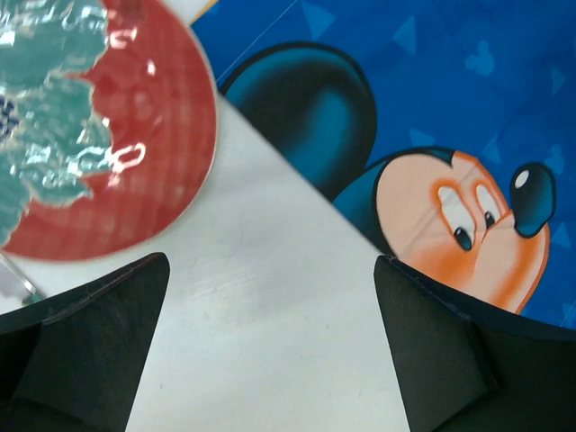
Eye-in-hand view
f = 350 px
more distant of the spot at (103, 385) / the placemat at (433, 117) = placemat at (433, 117)
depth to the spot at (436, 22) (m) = 0.344
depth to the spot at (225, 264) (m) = 0.312
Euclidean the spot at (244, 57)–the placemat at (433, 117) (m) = 0.198
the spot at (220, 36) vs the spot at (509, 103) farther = spot at (509, 103)
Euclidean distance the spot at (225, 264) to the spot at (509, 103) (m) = 0.350
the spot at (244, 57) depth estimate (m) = 0.297
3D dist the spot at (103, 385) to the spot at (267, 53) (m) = 0.282
